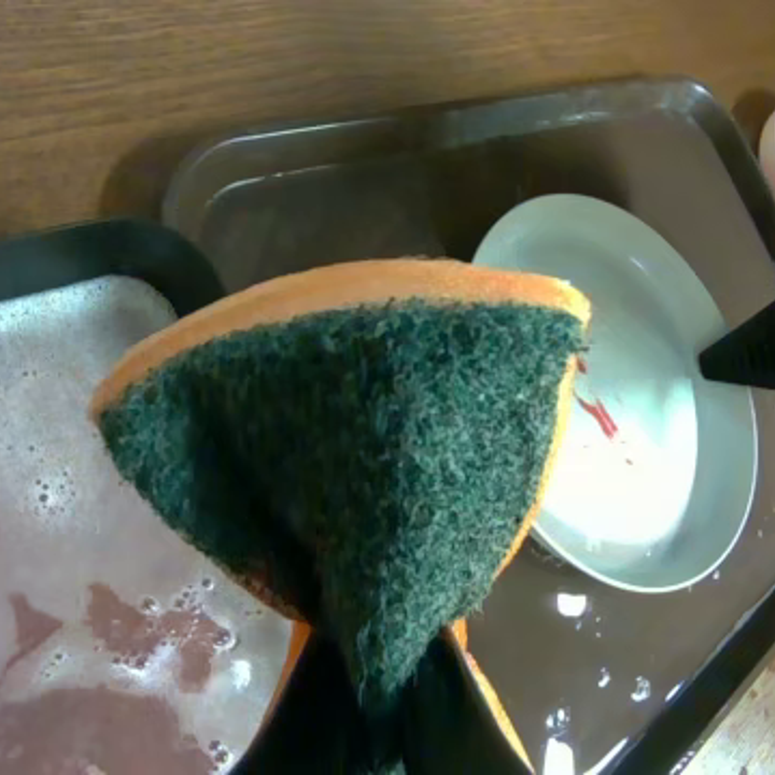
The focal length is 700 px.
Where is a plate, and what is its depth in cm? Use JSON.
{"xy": [651, 485], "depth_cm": 33.3}
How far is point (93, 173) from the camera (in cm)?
24.2
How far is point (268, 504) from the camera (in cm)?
8.0
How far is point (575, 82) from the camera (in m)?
0.410
